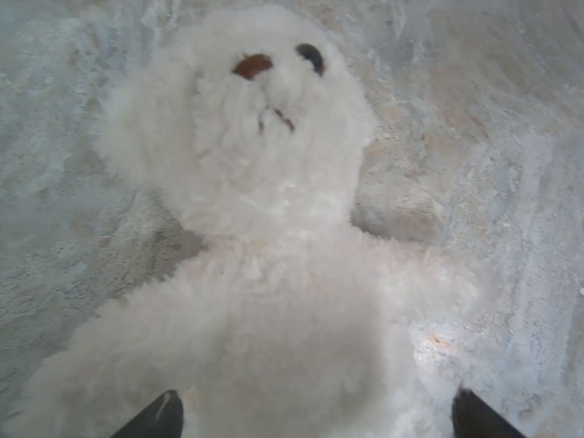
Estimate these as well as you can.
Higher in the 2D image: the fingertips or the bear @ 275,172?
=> the bear @ 275,172
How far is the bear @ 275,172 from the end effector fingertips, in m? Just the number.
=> 0.082
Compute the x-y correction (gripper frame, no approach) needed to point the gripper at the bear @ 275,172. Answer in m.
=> left: 0.015 / up: 0.061
